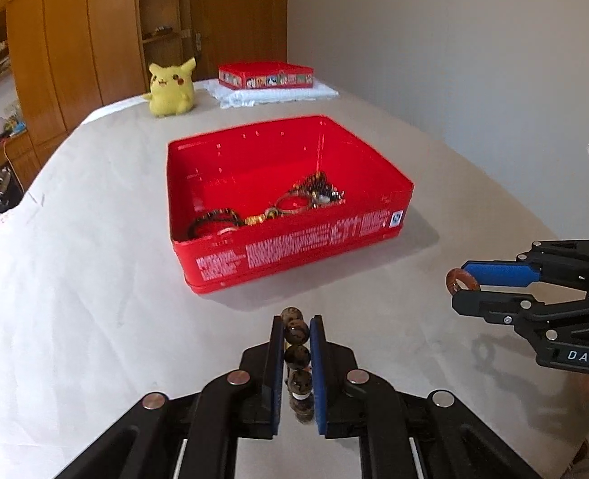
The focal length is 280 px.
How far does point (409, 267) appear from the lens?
276mm

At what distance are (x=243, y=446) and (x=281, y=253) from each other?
167 mm

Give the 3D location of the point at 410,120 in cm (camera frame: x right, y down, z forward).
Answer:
(60.0, -62.7, 125.9)

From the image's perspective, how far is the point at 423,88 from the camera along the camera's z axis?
1.09 meters

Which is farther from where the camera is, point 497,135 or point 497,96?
point 497,135

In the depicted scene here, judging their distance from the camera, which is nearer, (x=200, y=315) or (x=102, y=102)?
(x=200, y=315)

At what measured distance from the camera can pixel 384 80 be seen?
1.32m

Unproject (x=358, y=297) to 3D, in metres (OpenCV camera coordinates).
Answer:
(0.059, 0.053, 0.248)

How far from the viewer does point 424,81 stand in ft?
3.50

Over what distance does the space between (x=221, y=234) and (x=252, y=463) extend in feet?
0.57

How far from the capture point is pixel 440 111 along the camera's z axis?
105.5 centimetres

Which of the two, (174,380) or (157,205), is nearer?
(174,380)

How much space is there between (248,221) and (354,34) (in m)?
1.71

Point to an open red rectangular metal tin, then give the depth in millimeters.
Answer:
[296,256], 264 millimeters

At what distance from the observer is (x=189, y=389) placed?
180 mm

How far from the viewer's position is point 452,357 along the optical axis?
0.20 meters

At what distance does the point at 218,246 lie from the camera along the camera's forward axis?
0.719 feet

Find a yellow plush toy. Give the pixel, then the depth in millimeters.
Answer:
(170, 89), 578 millimeters

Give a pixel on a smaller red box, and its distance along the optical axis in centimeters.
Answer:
(264,76), 69.4 centimeters

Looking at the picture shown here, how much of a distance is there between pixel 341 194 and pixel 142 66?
80.36 inches
